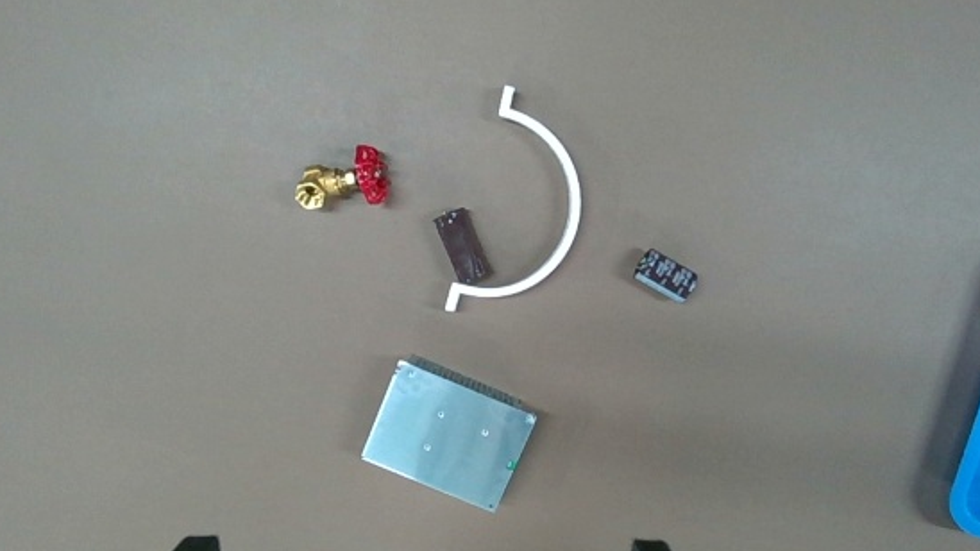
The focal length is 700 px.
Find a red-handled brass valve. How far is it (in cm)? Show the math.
Position in the image: (322, 183)
Opposite edges: (301, 179), (385, 174)
Apparent size = sqrt((385 - 301)^2 + (179 - 174)^2) = 84 px
True size ≈ 7.4 cm
Depth = focal length * true size / apparent size = 700 * 7.4 / 84 = 61.7 cm
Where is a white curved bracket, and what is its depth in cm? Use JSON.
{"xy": [508, 111], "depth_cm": 58.2}
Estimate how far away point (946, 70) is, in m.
0.58
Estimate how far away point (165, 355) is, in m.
0.65
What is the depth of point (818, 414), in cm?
63.2
